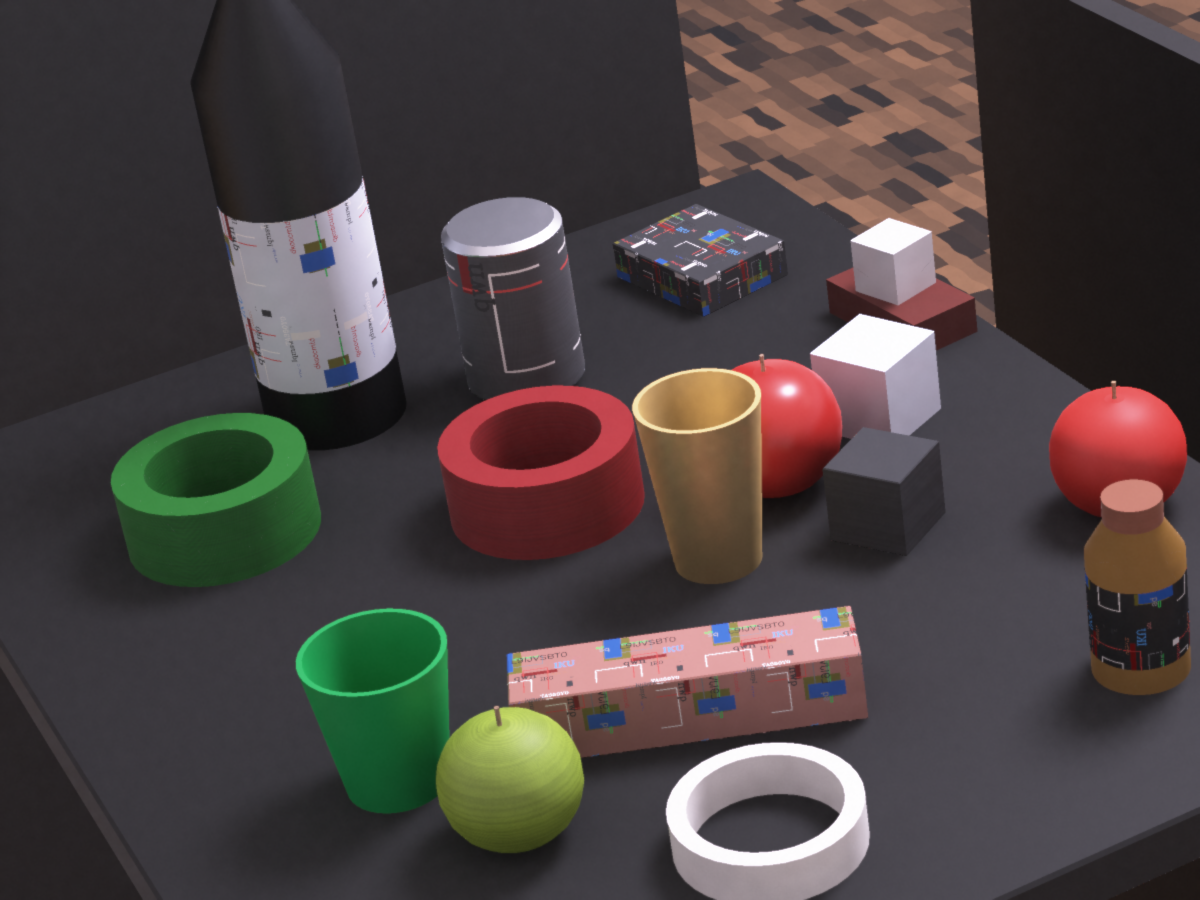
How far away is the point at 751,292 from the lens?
75.42 inches

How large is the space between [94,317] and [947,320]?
0.60m

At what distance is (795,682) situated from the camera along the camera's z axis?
1488 millimetres

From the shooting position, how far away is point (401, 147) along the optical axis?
2086 mm

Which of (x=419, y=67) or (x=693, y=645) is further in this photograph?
(x=419, y=67)

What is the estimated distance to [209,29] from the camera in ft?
5.63

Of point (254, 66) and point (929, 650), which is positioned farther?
point (254, 66)

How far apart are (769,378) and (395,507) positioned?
0.789 feet

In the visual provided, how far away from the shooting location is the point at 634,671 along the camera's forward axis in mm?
1495

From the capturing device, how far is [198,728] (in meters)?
1.57

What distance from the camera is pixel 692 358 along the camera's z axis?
185.2 cm

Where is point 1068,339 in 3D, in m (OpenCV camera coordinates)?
(0.338, -0.080, 2.151)

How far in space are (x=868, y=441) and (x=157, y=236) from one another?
0.61 m

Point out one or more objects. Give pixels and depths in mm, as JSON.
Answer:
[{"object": "can", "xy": [513, 296], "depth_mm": 1787}, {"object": "box", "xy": [696, 682], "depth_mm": 1485}]

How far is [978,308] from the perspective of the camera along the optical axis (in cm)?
380.4

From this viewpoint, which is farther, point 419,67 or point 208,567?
point 419,67

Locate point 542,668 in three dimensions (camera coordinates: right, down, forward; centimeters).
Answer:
(-2.9, 11.1, 150.9)

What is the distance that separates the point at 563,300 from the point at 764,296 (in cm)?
16.3
